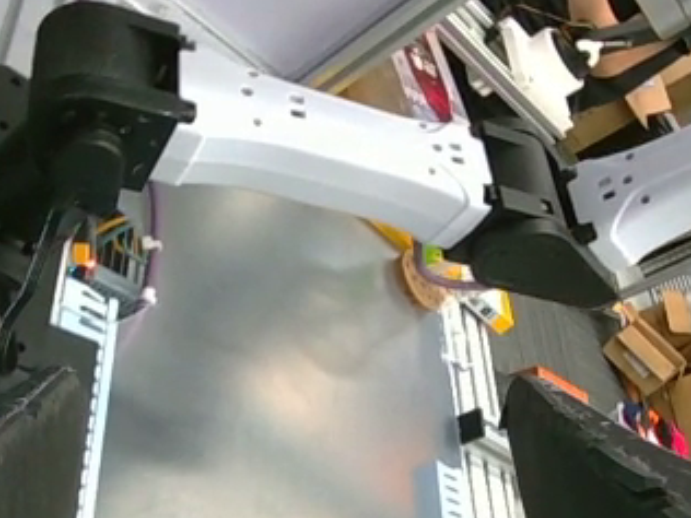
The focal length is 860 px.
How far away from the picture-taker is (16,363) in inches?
17.61

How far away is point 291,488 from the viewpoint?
583mm

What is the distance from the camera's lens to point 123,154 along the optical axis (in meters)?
0.41

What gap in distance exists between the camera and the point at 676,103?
4528 mm

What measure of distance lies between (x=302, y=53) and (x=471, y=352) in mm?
341

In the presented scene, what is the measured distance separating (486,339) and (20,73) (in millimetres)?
550

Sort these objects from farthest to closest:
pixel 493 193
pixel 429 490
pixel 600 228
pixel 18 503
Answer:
1. pixel 429 490
2. pixel 600 228
3. pixel 493 193
4. pixel 18 503

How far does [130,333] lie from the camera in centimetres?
53.1

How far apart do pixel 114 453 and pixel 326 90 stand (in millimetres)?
450

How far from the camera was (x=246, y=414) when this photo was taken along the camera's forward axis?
58.1 cm

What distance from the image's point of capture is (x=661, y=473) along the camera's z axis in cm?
10.0

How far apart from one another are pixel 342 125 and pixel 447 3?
336 millimetres

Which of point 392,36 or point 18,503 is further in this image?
point 392,36

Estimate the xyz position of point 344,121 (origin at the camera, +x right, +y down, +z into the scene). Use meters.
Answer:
(-0.001, -0.074, 0.464)

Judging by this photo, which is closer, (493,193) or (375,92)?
(493,193)

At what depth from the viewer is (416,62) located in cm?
90.0

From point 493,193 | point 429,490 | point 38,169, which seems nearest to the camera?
point 38,169

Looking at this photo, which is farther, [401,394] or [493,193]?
[401,394]

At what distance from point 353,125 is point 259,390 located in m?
0.22

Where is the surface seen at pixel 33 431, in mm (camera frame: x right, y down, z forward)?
(-43, 24, 114)

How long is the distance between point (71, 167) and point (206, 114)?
70 millimetres

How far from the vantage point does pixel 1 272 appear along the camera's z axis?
460mm

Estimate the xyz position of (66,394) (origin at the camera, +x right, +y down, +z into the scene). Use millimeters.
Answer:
(-44, 21, 132)
